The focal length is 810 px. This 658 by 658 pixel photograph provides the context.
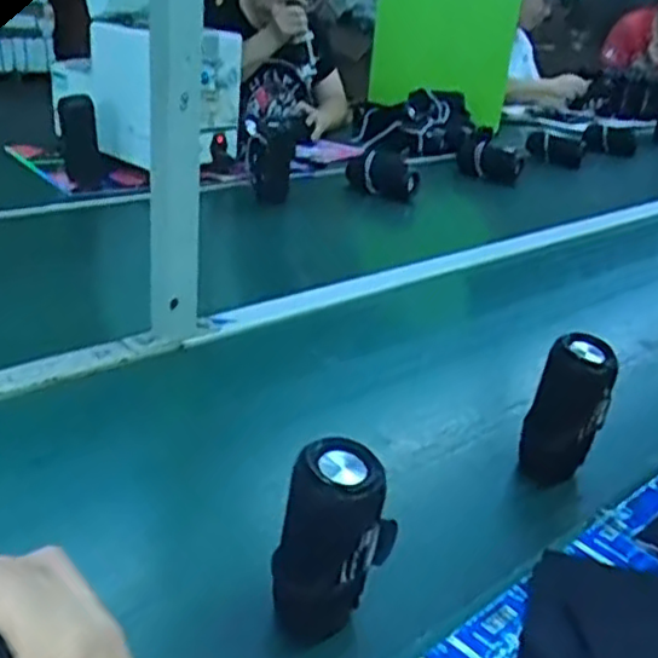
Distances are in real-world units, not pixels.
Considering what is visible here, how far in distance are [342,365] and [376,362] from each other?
0.072m

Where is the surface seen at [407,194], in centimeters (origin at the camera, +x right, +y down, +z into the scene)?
(14.6, -25.3, 151.5)

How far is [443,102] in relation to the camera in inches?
69.16

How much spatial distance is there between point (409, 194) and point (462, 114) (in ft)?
1.070

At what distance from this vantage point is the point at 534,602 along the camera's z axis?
0.610 metres

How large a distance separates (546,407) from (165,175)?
0.460m

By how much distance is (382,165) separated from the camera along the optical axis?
1492 millimetres

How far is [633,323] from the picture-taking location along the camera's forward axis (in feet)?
3.633

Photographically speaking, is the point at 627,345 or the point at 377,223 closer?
the point at 627,345

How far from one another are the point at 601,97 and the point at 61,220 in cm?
148.8

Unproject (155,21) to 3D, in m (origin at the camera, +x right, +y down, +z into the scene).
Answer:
(-0.167, -0.296, 0.784)

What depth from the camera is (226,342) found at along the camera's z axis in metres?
0.943

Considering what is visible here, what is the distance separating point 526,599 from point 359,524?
17.5 centimetres

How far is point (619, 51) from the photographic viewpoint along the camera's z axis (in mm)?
2404

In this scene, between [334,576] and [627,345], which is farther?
[627,345]

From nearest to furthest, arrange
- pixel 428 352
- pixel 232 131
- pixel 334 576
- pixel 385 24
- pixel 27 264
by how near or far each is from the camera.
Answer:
pixel 334 576 < pixel 428 352 < pixel 27 264 < pixel 232 131 < pixel 385 24

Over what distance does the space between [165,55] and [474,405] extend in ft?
1.652

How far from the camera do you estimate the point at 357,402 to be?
904mm

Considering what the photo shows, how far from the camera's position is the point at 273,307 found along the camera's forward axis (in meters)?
1.111

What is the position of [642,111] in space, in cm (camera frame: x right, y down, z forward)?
(89.2, -61.7, 229.5)

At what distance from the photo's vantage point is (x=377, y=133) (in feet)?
5.938

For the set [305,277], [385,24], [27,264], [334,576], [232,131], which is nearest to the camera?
[334,576]

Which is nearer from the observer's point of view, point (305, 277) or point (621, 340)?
point (621, 340)
